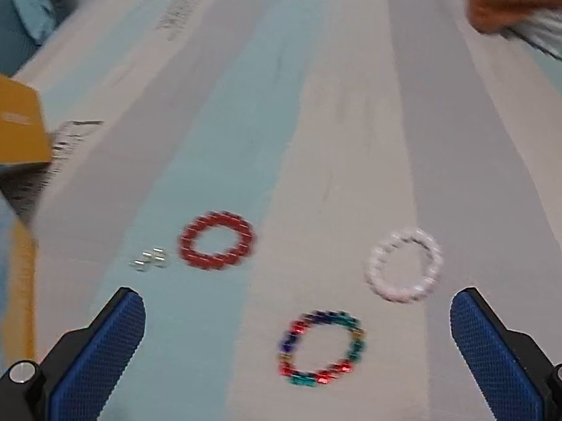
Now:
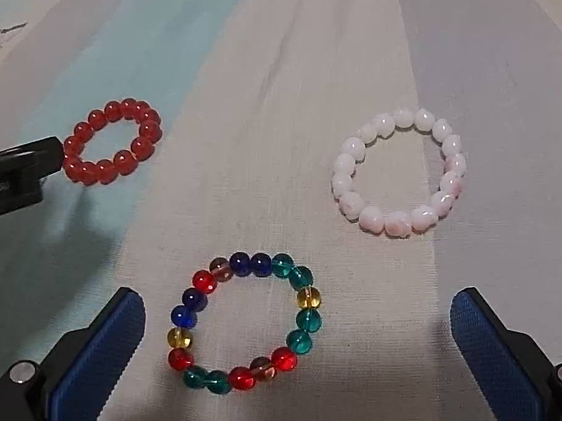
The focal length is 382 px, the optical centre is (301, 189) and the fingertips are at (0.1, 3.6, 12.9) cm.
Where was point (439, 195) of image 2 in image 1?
[427, 279]
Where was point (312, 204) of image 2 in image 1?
[356, 284]
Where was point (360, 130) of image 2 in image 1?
[382, 242]
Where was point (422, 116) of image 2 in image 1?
[418, 232]
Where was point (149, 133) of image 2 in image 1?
[247, 238]
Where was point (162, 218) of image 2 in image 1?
[264, 291]
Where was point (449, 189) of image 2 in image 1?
[432, 275]
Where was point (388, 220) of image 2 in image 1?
[399, 293]
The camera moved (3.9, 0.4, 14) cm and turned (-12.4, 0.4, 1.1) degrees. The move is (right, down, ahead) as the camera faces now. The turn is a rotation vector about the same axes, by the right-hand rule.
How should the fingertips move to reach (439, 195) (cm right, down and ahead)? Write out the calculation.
Same point in image 1: (427, 279)
Lens distortion: too large to triangulate
Estimated depth ≈ 16.8 cm
Right of the camera ≈ 6.4 cm
Down from the camera ≈ 0.3 cm
From the fingertips = (right, down, depth) − fingertips = (6.4, 0.3, 16.8) − (0.1, 3.6, 12.9) = (6.3, -3.3, 3.9) cm
Between the fingers? no
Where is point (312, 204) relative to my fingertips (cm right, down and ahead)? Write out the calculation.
Same point in image 1: (356, 284)
Lens distortion: small
With the camera's turn undone = (356, 284) rotated by (12.4, -0.4, -1.1) degrees = (353, 198)
Parallax in x = 353 − 312 = 41 px
Pixels from centre = 353 − 301 = 52 px
Depth = (focal length × move right − pixels from centre × move ahead) ÷ parallax = (382 × 3.9 − 52 × 14) ÷ 41 = (1489.8 − 728) ÷ 41 = 761.8 ÷ 41 = 18.6 cm
Right of the camera = (x − centre x) × depth ÷ focal length = (312 − 301) × 18.6 ÷ 382 = 0.5 cm
Down from the camera = (y − centre y) × depth ÷ focal length = (204 − 189) × 18.6 ÷ 382 = 0.7 cm
From the fingertips = (right, down, depth) − fingertips = (0.5, 0.7, 18.6) − (0.1, 3.6, 12.9) = (0.4, -2.9, 5.7) cm
Between the fingers? no
